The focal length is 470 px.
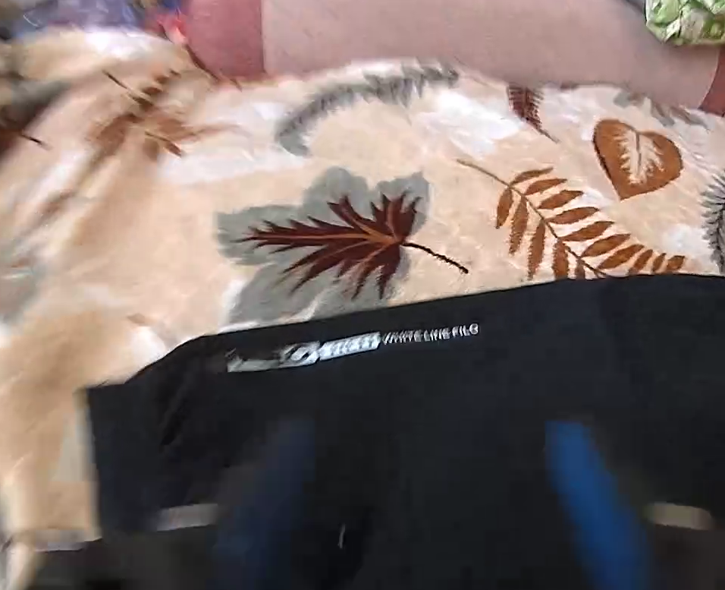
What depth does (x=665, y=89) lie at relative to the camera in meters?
0.500

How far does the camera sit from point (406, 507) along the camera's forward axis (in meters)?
0.187

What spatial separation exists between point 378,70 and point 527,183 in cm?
20.6

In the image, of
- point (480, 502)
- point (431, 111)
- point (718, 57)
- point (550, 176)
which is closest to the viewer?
point (480, 502)

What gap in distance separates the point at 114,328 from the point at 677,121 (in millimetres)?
643

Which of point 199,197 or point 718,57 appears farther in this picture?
point 718,57

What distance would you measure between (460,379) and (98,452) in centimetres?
18.3

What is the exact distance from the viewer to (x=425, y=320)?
9.99 inches

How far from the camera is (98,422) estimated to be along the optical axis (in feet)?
0.618

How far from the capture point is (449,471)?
0.199 metres

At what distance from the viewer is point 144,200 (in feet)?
0.993

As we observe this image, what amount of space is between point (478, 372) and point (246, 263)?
151 millimetres

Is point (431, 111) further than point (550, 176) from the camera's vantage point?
Yes

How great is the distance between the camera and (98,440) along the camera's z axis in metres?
0.184

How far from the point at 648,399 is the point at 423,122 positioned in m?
0.285

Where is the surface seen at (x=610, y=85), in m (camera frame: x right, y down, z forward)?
(0.310, -0.274, 0.495)

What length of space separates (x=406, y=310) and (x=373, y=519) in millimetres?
115

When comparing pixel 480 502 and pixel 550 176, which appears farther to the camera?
pixel 550 176

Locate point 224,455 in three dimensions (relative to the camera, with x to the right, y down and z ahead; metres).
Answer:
(-0.065, 0.072, 0.199)

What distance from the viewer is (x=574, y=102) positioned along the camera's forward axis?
1.508 feet

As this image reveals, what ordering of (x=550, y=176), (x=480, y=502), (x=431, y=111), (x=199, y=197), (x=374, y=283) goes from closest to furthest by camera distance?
1. (x=480, y=502)
2. (x=374, y=283)
3. (x=199, y=197)
4. (x=550, y=176)
5. (x=431, y=111)

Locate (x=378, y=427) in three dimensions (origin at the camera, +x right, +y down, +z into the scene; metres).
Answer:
(0.006, 0.063, 0.217)

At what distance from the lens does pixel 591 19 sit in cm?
43.1
